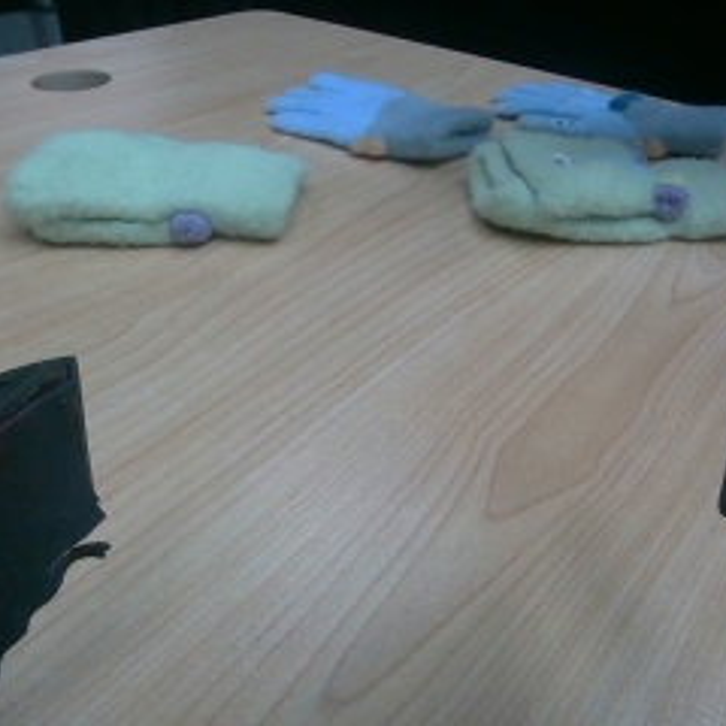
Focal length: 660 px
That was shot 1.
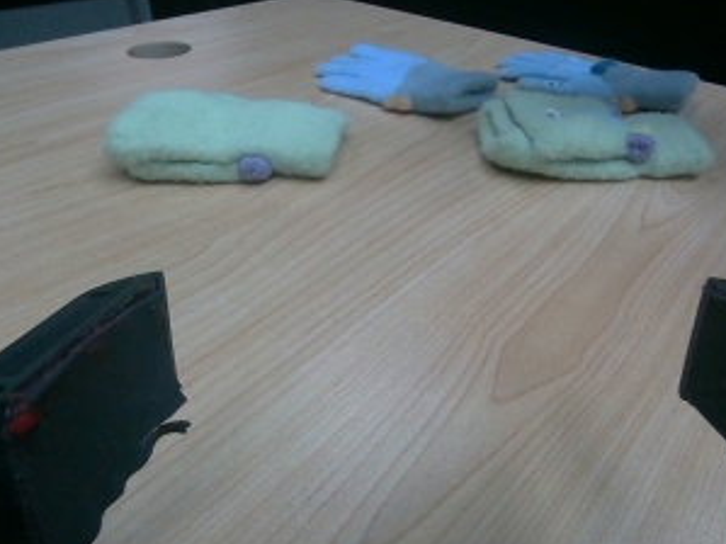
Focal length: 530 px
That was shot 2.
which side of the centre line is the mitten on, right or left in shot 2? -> left
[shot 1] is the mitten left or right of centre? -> left
